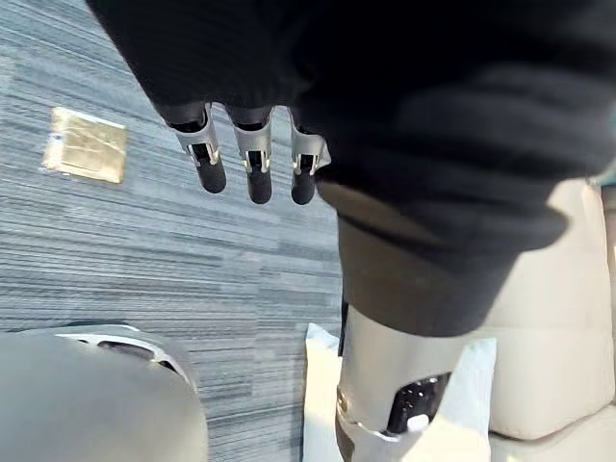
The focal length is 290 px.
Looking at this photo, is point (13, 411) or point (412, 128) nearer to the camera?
point (412, 128)

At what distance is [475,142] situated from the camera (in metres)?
0.052

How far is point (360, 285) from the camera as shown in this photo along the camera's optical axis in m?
0.070

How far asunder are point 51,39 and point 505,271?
0.704m

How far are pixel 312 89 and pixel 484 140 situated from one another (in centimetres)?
3.5

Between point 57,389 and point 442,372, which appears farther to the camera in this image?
point 57,389

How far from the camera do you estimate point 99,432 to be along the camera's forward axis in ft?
0.519

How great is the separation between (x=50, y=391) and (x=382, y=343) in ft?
0.654

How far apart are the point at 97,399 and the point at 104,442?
0.098ft

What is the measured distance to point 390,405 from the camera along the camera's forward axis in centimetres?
7.3

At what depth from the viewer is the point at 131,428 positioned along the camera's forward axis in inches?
6.82

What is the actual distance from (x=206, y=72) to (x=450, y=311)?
7.9 cm

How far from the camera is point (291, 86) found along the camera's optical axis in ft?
0.219

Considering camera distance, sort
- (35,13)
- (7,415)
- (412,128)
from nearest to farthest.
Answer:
(412,128), (7,415), (35,13)

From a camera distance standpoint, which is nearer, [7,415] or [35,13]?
[7,415]

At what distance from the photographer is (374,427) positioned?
7.8 cm

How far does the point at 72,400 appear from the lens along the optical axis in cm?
16.5

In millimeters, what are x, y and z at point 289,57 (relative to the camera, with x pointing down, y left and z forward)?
(-37, 5, 60)

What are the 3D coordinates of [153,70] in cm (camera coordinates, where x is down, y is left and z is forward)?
(-4.2, 4.0, 7.3)

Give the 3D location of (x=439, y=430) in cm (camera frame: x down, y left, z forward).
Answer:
(35.4, -22.9, 54.2)

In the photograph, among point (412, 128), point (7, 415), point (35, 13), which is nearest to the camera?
point (412, 128)

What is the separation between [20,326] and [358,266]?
565mm

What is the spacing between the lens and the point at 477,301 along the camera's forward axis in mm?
63
